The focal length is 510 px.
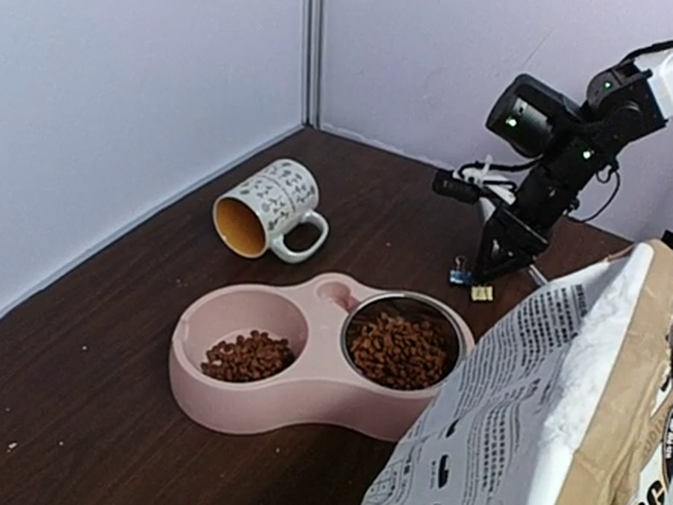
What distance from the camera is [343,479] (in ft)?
1.335

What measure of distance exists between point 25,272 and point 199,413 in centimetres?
33.8

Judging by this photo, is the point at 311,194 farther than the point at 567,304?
Yes

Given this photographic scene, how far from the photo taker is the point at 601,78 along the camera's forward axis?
0.449 m

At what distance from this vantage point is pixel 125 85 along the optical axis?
630 millimetres

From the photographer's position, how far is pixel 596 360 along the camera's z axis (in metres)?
0.182

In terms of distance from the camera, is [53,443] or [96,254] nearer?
[53,443]

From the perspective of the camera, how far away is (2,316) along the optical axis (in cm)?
54.5

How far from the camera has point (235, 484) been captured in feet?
1.306

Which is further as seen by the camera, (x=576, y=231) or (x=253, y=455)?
(x=576, y=231)

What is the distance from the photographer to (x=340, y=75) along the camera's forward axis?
3.120 ft

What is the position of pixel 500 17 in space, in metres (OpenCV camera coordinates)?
(0.256, -0.376, 0.725)

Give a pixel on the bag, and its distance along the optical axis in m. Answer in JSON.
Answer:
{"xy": [538, 425], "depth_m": 0.162}

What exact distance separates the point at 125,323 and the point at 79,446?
163 mm

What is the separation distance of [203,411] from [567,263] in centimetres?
51.3

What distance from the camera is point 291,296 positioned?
51.3 cm

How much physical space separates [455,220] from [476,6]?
1.163 ft

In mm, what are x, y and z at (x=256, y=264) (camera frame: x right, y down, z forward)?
(-100, 15, 635)
